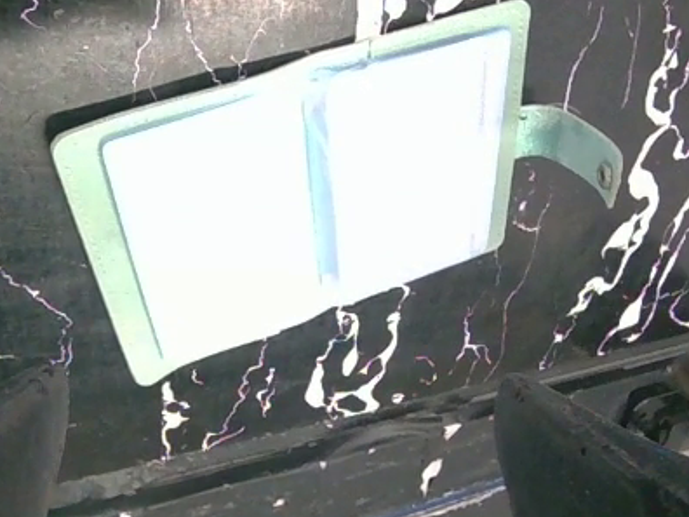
Question: Is the spot at (296, 498) less than 0.2 m from the camera?
Answer: No

Question: Is the spot at (237, 394) less than 0.7 m out from the lens?
Answer: Yes

Question: what is distance of the spot at (94, 342) to the camera
Answer: I'd say 0.259 m.

Question: What's the camera depth reading for the spot at (221, 174)?
Answer: Roughly 0.233 m from the viewpoint.

Question: farther from camera: the spot at (615, 453) or the spot at (322, 68)?
Answer: Probably the spot at (322, 68).

